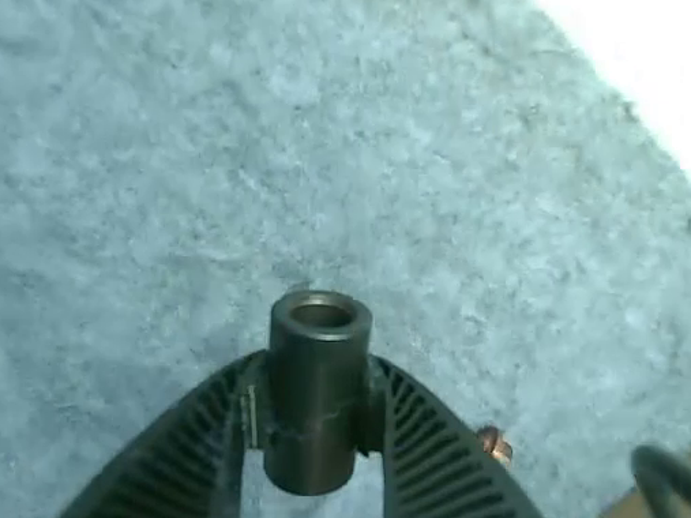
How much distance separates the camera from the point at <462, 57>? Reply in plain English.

About 7.3 inches from the camera.

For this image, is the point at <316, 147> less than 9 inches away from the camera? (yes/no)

Yes

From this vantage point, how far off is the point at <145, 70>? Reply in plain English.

7.2 inches.

